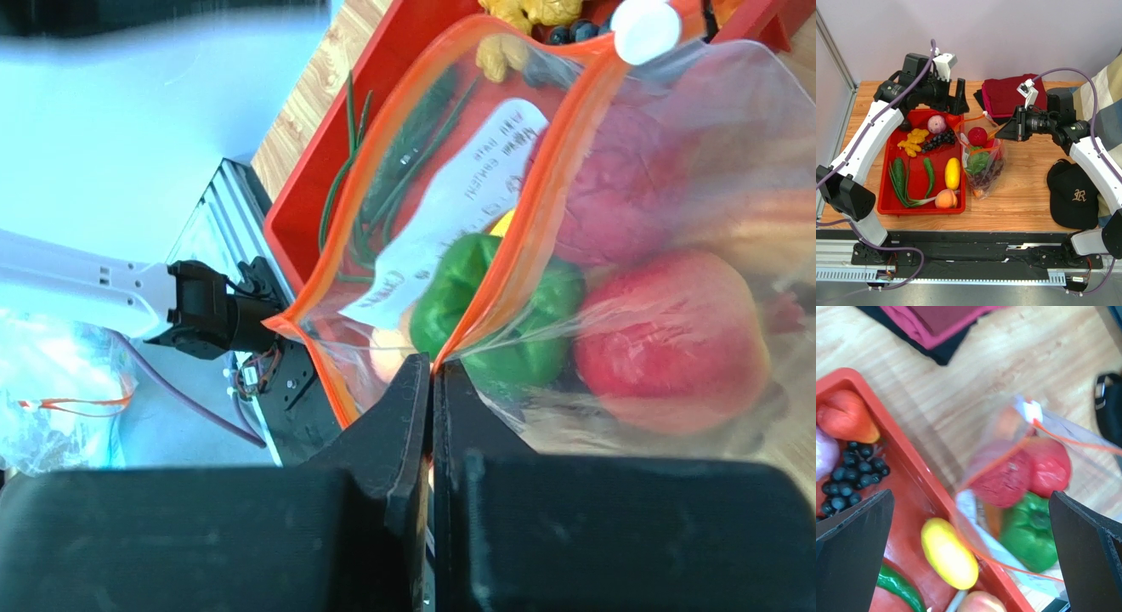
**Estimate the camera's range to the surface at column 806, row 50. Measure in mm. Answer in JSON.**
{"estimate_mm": 321}

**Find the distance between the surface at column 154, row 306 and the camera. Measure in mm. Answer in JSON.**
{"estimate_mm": 502}

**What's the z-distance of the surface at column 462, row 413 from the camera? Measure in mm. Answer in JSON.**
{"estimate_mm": 100}

